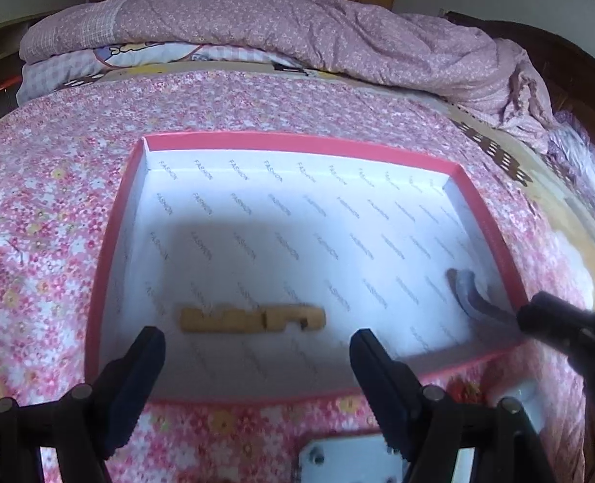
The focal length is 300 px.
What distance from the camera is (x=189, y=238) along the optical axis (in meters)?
0.177

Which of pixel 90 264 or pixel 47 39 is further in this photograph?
pixel 47 39

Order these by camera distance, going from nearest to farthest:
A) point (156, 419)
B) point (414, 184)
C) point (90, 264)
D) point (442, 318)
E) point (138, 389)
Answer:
point (138, 389) → point (156, 419) → point (90, 264) → point (442, 318) → point (414, 184)

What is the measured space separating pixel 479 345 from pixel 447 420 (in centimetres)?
15.7

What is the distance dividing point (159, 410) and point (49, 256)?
125 millimetres

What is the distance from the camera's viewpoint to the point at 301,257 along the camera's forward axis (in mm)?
188

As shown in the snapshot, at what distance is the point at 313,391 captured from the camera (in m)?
0.142

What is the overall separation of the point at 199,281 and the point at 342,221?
10.9 cm

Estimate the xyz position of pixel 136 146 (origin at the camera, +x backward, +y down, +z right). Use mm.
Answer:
(-173, -66, -107)

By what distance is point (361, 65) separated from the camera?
61.8cm

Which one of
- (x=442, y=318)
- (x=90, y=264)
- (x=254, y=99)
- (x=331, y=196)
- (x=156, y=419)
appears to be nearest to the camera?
(x=156, y=419)

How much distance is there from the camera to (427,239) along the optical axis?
0.741 ft

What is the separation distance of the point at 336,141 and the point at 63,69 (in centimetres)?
70.8

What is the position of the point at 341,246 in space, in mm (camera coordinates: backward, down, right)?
(-200, 3, 30)

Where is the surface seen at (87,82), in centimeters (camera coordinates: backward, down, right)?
(-45.1, -35.4, -43.3)

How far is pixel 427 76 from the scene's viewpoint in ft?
1.942

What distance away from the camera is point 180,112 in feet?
1.009

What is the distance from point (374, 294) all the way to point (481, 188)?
224mm

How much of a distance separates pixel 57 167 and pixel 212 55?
1.789ft

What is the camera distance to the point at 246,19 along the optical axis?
544mm

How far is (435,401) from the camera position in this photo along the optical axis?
0.068 m

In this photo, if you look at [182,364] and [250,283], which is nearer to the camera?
[182,364]

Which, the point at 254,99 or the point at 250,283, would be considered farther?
the point at 254,99
